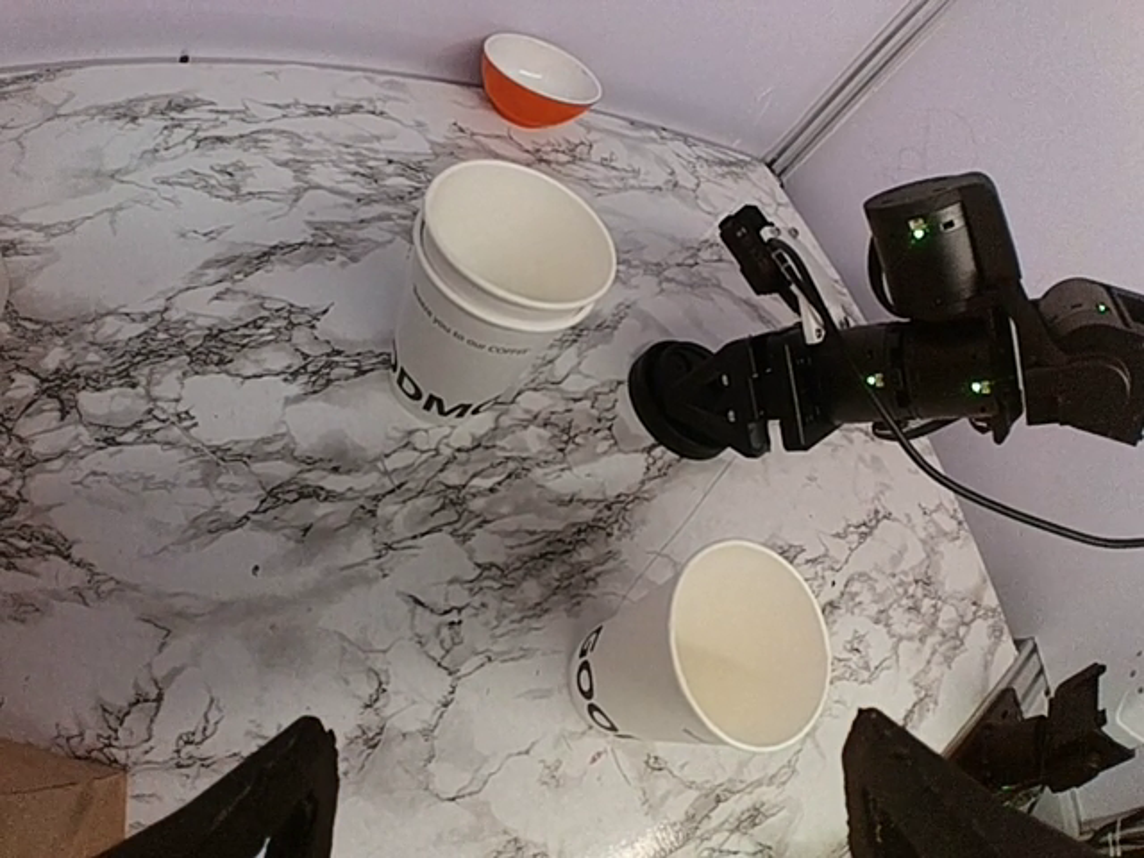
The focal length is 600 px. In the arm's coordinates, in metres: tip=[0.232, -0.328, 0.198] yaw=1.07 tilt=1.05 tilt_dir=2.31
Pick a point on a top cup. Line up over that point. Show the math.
Top cup: at (522, 240)
Where the gripper would land: (386, 750)
Offset right in the image ≈ 0.015 m
Offset up in the image ≈ 0.223 m
Image right, in the arm's axes = (cos(yaw), sin(yaw)) = (cos(1.07), sin(1.07)) = (0.480, 0.877)
Image up, in the arm's axes = (-sin(yaw), cos(yaw)) = (-0.877, 0.480)
Move = offset right × image right + offset up × image up = 0.015 × (0.480, 0.877) + 0.223 × (-0.877, 0.480) = (-0.188, 0.120) m
Goal = tip + move = (0.232, -0.328) + (-0.188, 0.120) = (0.044, -0.208) m
Length of the move = √((-0.188)² + 0.120²) = 0.223 m
Already lined up (within 0.02 m)? 0.223 ≥ 0.02, so no
